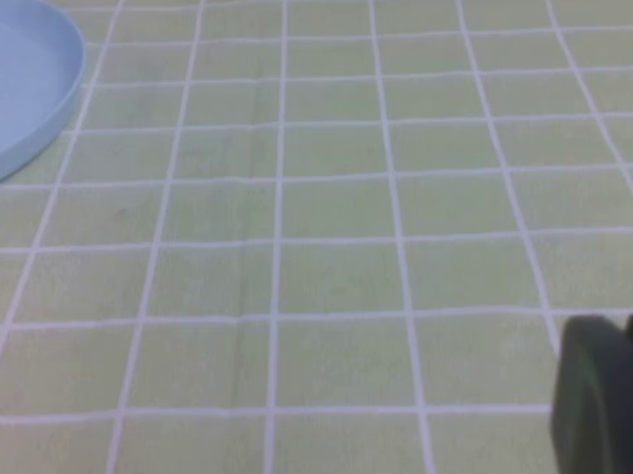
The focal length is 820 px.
1. What is the distance between the camera and the spot at (x=30, y=246), in cm? Just the number.
32
2. How much distance lies between the spot at (x=291, y=254) and the spot at (x=253, y=0), point to point, in cm? Just the number.
20
3. does the spot at (x=52, y=34) exceed 70 centimeters in distance from the camera
no
4. Depth estimate for the spot at (x=291, y=254), please. I need it in cm. Just the number.
31
5. Of the spot at (x=253, y=0) and the spot at (x=516, y=114), which sits deeper in the scene?
spot at (x=253, y=0)
6. Which one's nearer, the spot at (x=402, y=357) or the spot at (x=239, y=142)?
spot at (x=402, y=357)
7. How far is the spot at (x=516, y=114) from the spot at (x=52, y=34), in cm? Just the number.
23
